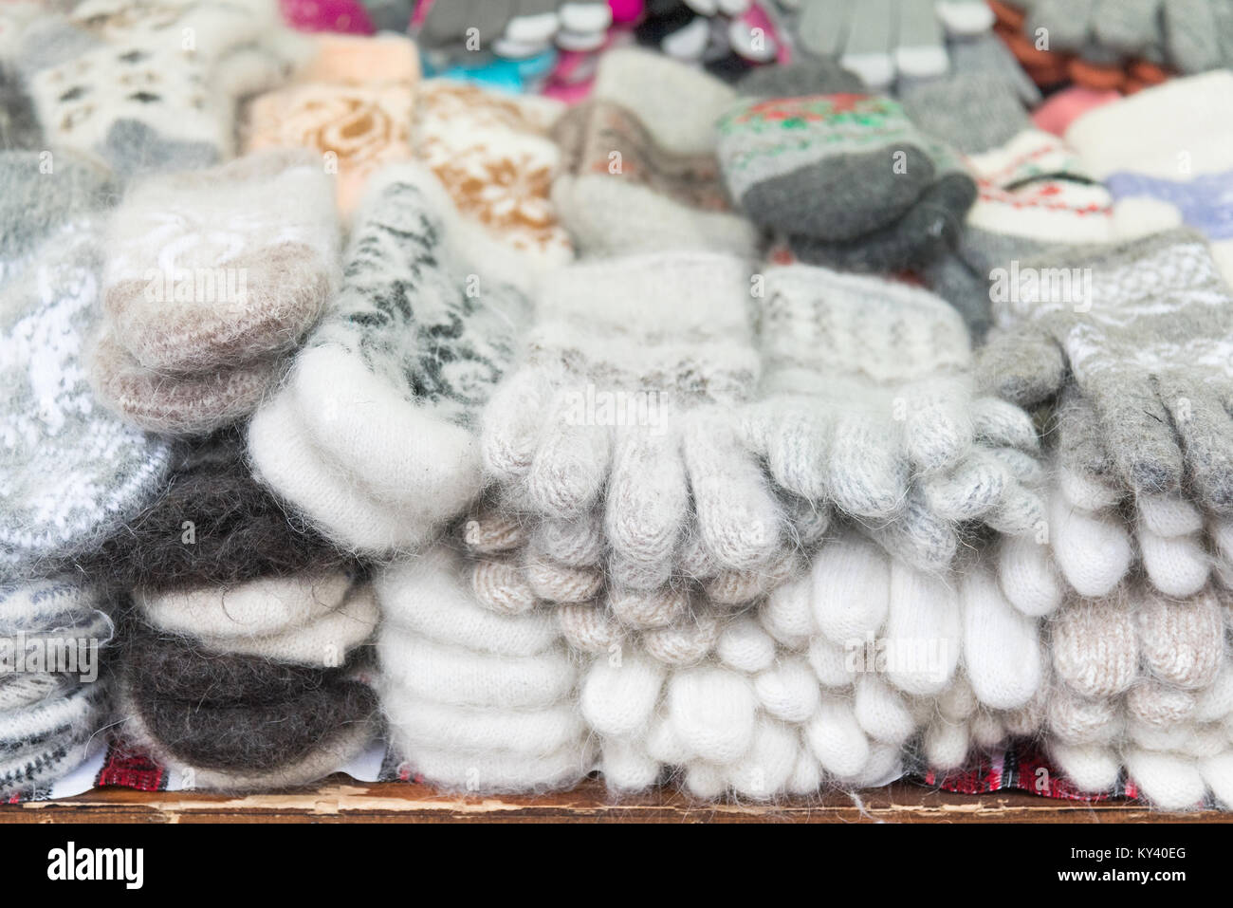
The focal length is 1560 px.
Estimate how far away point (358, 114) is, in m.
1.047
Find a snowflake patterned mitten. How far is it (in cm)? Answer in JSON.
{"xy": [394, 372], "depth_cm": 75.7}
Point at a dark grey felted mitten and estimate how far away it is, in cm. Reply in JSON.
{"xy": [211, 528], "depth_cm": 75.2}
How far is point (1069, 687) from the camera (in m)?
0.762
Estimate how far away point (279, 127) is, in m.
1.035
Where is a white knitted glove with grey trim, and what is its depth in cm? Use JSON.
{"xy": [640, 414], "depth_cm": 77.2}
